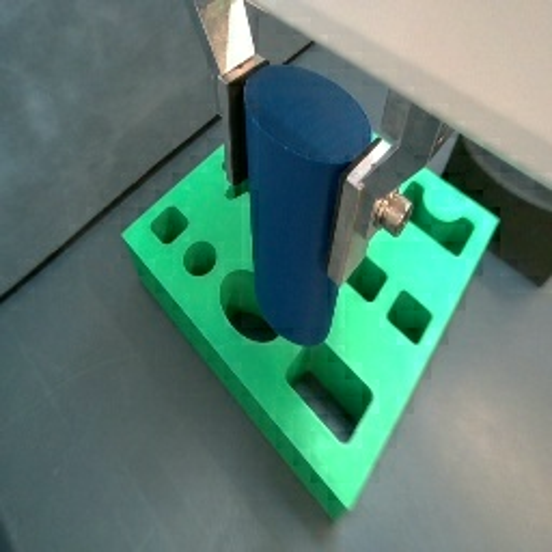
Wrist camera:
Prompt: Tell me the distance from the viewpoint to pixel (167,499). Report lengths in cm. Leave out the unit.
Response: 24.1

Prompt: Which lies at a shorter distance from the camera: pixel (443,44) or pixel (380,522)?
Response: pixel (443,44)

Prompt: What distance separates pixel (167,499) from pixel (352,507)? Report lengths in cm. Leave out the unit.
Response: 13.3

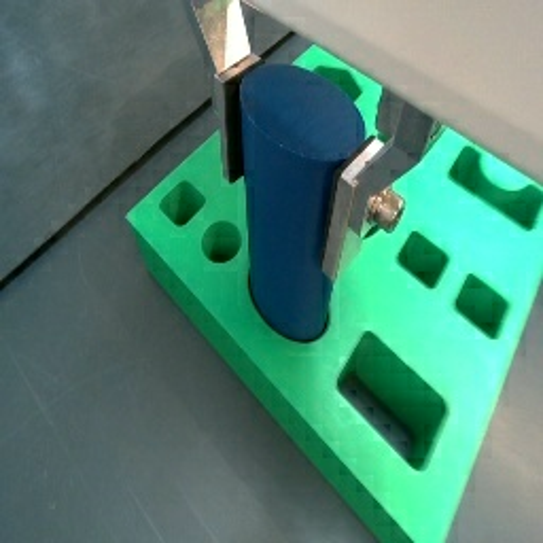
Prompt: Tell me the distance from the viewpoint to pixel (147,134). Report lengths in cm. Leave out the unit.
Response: 32.4

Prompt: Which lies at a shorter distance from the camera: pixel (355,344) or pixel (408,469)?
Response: pixel (408,469)

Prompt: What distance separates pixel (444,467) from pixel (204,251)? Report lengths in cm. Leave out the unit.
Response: 16.8

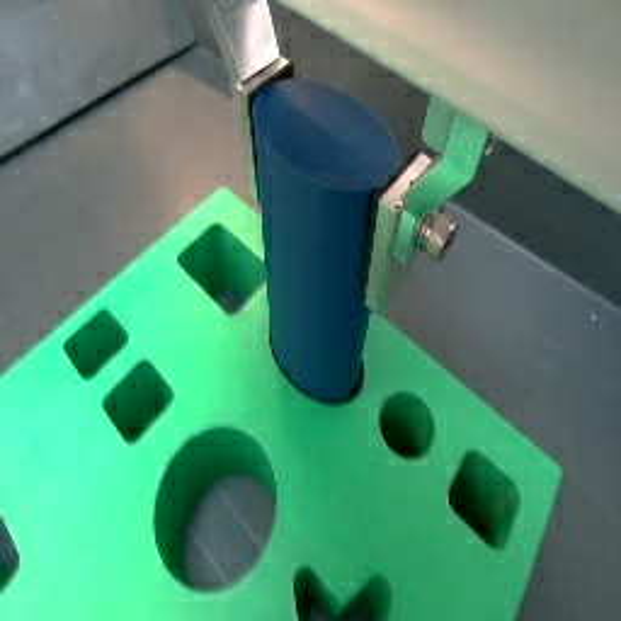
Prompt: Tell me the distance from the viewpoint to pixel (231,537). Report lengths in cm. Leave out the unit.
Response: 20.1

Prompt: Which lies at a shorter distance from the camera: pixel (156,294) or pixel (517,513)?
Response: pixel (517,513)

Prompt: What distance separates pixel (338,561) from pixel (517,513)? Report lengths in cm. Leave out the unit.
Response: 8.1

